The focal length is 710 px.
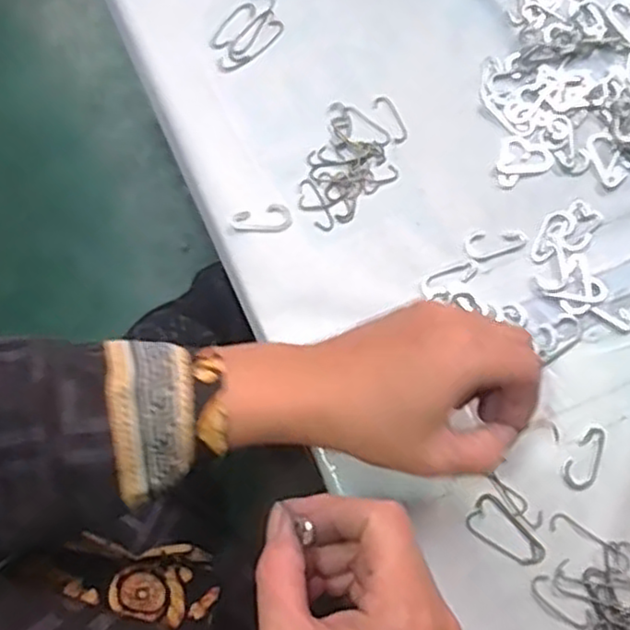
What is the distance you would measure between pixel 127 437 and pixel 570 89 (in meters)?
0.35

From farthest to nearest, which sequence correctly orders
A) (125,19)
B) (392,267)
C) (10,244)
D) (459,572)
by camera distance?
(10,244), (125,19), (392,267), (459,572)

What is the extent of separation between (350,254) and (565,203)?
139 mm

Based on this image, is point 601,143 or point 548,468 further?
point 601,143

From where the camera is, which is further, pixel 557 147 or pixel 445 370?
pixel 557 147

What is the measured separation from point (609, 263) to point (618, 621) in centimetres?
19.9

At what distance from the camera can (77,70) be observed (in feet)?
4.54

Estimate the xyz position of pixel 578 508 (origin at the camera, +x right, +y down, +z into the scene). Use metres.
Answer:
(0.144, 0.106, 0.395)

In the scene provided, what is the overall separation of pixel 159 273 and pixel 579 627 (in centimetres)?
109.9

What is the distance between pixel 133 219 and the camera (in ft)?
4.44

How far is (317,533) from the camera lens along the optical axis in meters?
0.28

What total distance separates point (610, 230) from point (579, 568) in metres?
0.20

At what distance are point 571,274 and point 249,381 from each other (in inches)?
8.75

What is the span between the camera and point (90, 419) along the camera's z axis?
30.0cm

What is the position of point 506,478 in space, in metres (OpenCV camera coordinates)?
(0.106, 0.090, 0.400)

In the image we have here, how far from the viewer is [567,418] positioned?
0.41 metres

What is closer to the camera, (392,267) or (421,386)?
(421,386)

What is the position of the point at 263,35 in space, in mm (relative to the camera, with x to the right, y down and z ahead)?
(-35, -190, 477)

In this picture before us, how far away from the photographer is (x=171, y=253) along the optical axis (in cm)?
135.9

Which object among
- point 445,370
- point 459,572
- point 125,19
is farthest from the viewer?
point 125,19

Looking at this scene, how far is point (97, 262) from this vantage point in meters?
1.35

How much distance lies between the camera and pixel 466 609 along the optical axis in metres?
0.38

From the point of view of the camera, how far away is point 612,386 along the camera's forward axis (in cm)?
41.5
